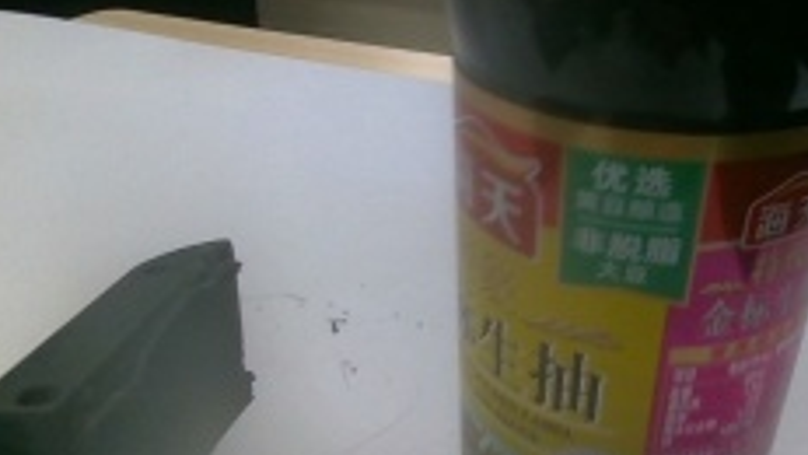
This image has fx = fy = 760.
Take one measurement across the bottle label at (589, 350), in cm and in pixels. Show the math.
Physical span ~ 5.3 cm
Edges: (464, 339), (788, 368)
Span in the image = sqrt((788 - 464)**2 + (368 - 339)**2) = 325 px
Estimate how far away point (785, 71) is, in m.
0.090
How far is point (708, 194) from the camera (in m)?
0.098
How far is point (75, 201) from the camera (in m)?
0.351
